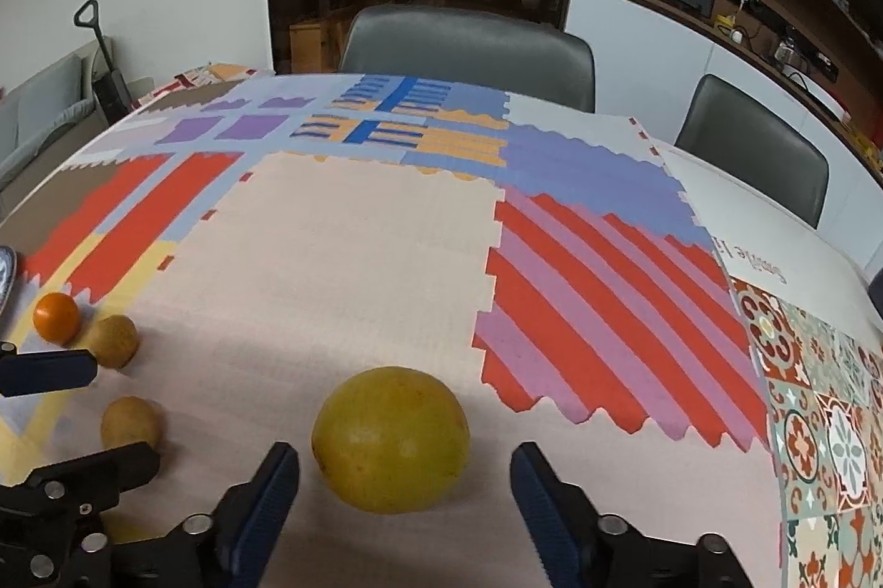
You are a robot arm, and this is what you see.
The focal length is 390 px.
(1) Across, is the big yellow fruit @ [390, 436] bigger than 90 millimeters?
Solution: No.
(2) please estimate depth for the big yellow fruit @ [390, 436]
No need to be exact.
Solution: About 99 millimeters.
